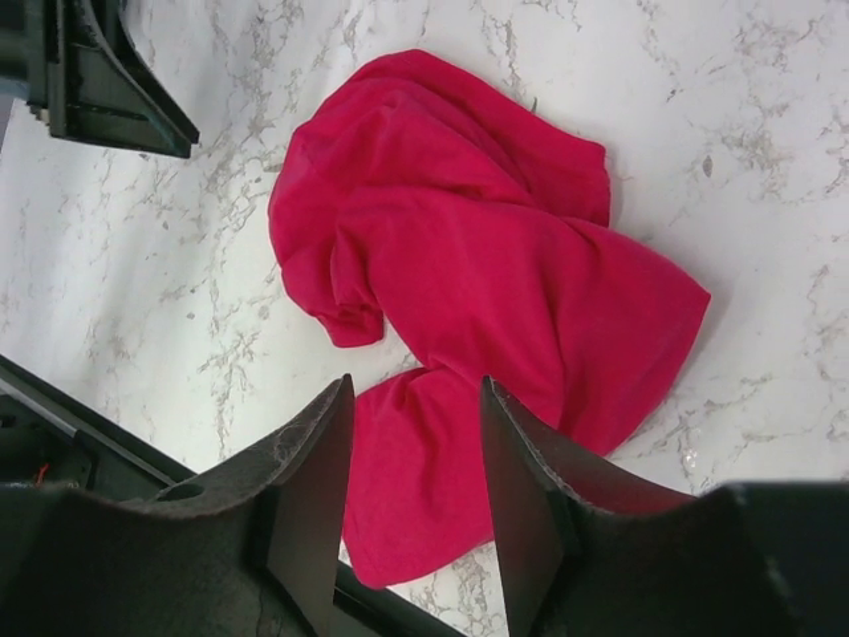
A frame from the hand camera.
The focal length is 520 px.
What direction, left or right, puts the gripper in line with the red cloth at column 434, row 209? right
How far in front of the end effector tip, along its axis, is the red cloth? about 21.5 cm
